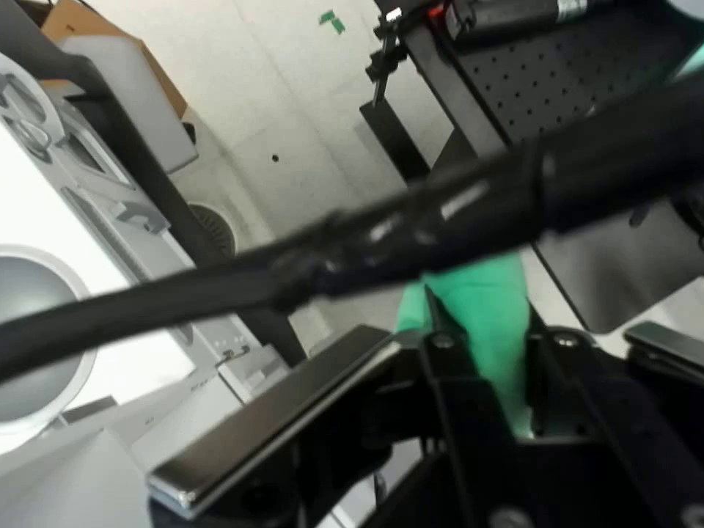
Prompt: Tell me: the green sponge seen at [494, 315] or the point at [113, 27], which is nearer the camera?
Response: Pretty sure it's the green sponge seen at [494, 315].

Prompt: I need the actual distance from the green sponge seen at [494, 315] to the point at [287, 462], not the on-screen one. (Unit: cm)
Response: They're about 7.4 cm apart.

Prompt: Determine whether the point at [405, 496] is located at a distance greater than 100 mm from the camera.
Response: No

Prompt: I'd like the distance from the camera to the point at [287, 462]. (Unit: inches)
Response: Maybe 3.6 in.

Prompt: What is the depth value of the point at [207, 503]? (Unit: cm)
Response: Close to 8.1 cm.

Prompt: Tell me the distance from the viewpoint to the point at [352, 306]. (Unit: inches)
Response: Maybe 54.3 in.

